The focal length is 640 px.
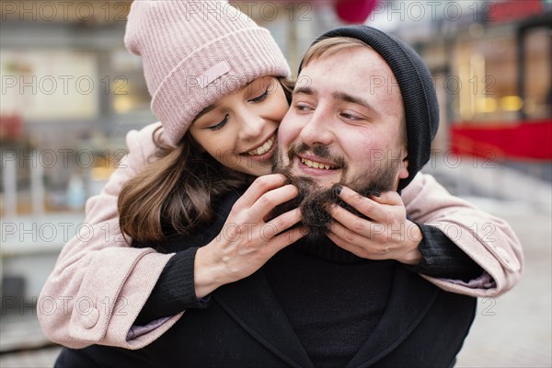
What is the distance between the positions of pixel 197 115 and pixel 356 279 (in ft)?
2.48

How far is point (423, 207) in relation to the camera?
2.32 m

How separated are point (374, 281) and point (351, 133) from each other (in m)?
0.46

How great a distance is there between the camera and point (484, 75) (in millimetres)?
17625

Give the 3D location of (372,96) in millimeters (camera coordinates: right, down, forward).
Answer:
(274, -250, 1817)

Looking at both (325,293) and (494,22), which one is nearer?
(325,293)

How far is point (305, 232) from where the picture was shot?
1.73m

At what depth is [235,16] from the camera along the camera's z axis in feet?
7.52

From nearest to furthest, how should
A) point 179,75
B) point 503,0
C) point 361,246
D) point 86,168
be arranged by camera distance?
1. point 361,246
2. point 179,75
3. point 86,168
4. point 503,0

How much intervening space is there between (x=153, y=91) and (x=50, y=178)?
16.8 feet

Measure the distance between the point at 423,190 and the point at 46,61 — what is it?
6982mm

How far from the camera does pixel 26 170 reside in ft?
22.7

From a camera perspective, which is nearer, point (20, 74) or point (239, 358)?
point (239, 358)

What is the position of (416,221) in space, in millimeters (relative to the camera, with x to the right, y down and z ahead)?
(510, 136, 2322)

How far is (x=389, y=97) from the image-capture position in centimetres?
184

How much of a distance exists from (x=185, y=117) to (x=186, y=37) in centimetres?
27

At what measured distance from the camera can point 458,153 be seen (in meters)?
12.9

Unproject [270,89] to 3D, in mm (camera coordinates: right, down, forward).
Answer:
(-21, -326, 2207)

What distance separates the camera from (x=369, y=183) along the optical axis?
1.80 m

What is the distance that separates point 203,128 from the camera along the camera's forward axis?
2.17 m

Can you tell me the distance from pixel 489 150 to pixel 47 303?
451 inches

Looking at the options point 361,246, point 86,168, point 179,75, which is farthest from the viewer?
point 86,168

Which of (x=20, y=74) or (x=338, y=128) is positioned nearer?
(x=338, y=128)
